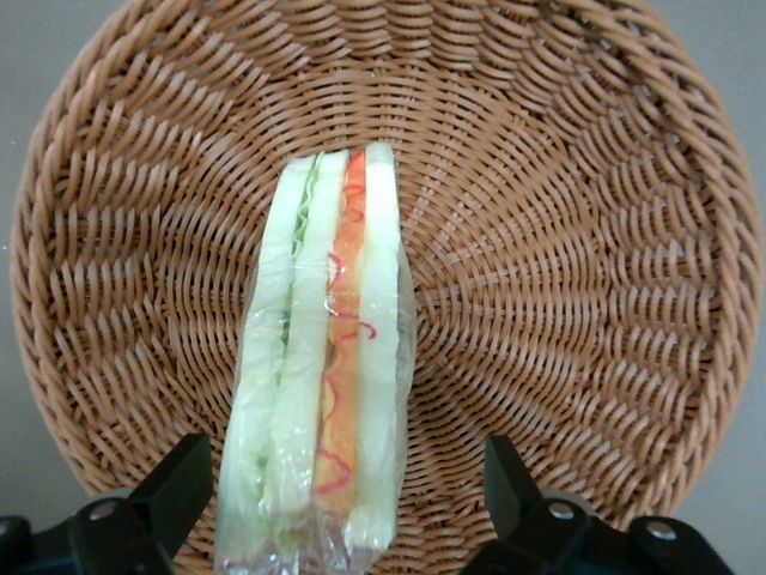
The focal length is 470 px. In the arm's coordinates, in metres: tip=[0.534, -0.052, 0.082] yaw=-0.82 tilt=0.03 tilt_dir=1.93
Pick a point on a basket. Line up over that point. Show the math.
Basket: at (581, 232)
Where the gripper would land: (351, 442)
Offset right in the picture ≈ 0.102 m
Offset up in the picture ≈ 0.071 m
Picture right, in the arm's axes = (cos(yaw), sin(yaw)) = (cos(-0.82), sin(-0.82)) = (0.682, -0.731)
Picture up, in the arm's axes = (-sin(yaw), cos(yaw)) = (0.731, 0.682)
Move = offset right * picture right + offset up * picture up = 0.102 * (0.682, -0.731) + 0.071 * (0.731, 0.682) = (0.121, -0.026) m
Goal = tip + move = (0.534, -0.052) + (0.121, -0.026) = (0.655, -0.078) m
Distance to move = sqrt(0.121^2 + (-0.026)^2) = 0.124 m
Already lined up (within 0.02 m)? 0.124 >= 0.02, so no
